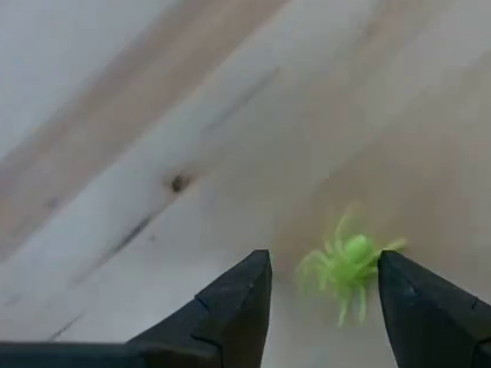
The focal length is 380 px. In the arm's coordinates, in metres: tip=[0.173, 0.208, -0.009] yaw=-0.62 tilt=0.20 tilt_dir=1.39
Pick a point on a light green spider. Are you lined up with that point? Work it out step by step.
Light green spider: at (342, 266)
Spot straight below the gripper: (329, 266)
Error right in the image ~ 0.004 m
Error up in the image ~ 0.000 m
Image right, in the arm's axes = (cos(yaw), sin(yaw)) = (cos(-0.62), sin(-0.62)) = (0.814, -0.581)
Image up, in the arm's axes = (-sin(yaw), cos(yaw)) = (0.581, 0.814)
Move = error right * image right + error up * image up = 0.004 * (0.814, -0.581) + 0.000 * (0.581, 0.814) = (0.003, -0.002) m
New position = tip + move = (0.173, 0.208) + (0.003, -0.002) = (0.176, 0.206) m
Length of the move = sqrt(0.003**2 + (-0.002)**2) = 0.004 m
Lined up (within 0.02 m)? 0.004 < 0.02, so yes
